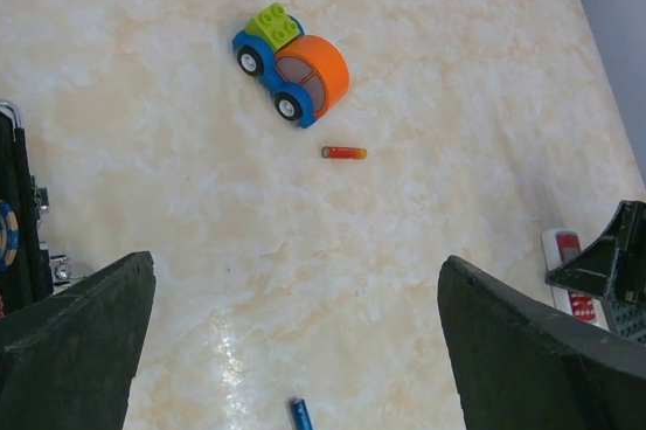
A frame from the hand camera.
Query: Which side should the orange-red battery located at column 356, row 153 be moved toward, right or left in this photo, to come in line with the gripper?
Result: Left.
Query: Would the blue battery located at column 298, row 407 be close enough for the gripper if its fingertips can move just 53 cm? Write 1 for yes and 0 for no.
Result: 1
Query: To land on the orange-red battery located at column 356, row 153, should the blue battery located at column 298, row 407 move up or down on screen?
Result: Up.
